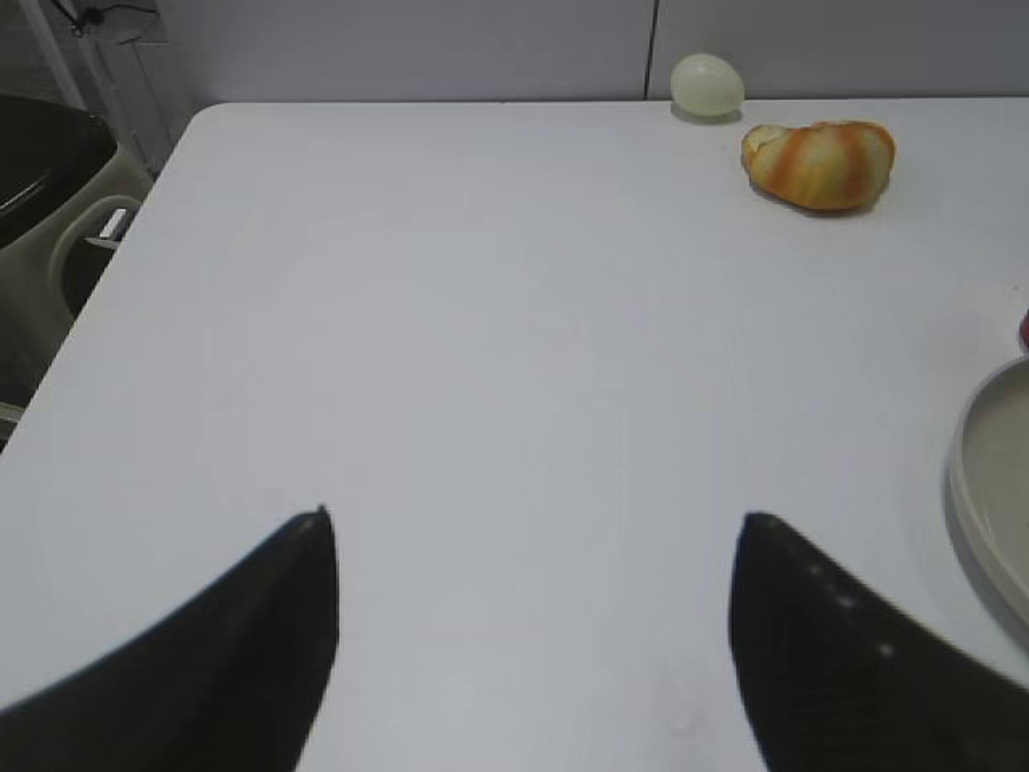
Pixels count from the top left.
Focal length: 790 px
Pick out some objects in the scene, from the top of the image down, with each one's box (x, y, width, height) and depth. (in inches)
white ball: [670, 53, 74, 64], 25.0 in
beige plate: [950, 360, 79, 264], 15.8 in

